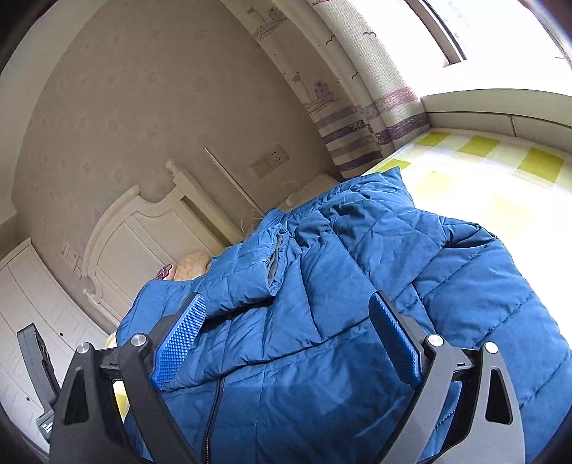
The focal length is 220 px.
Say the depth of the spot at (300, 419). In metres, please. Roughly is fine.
~0.11 metres
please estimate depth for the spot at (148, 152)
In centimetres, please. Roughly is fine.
~96 centimetres
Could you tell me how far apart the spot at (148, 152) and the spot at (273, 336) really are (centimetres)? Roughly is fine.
~121 centimetres
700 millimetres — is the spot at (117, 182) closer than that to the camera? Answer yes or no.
no
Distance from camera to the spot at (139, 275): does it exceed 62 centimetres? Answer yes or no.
yes
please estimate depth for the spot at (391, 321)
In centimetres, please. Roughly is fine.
~8 centimetres
